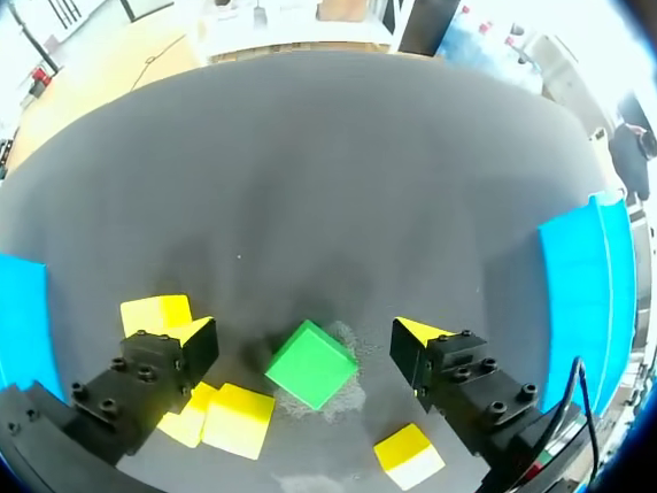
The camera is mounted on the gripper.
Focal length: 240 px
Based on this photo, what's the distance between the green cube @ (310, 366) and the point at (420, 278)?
Approximately 0.078 metres.
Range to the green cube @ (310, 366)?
I'd estimate 0.097 metres.
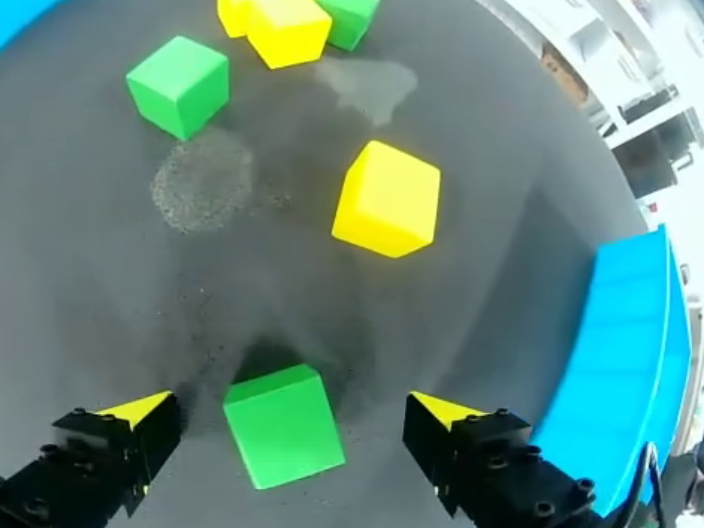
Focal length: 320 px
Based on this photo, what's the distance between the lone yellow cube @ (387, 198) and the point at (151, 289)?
Approximately 0.090 metres.
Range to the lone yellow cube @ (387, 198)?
I'd estimate 0.102 metres.
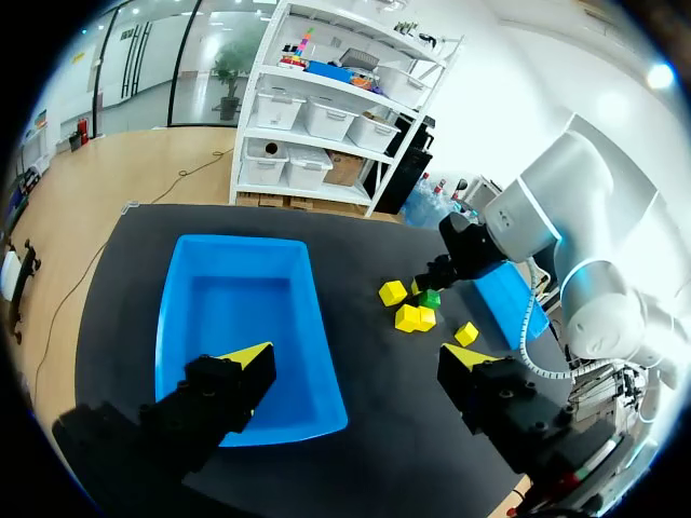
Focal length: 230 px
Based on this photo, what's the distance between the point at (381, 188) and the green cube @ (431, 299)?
Approximately 1.530 metres.
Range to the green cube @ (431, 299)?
I'd estimate 0.374 metres.
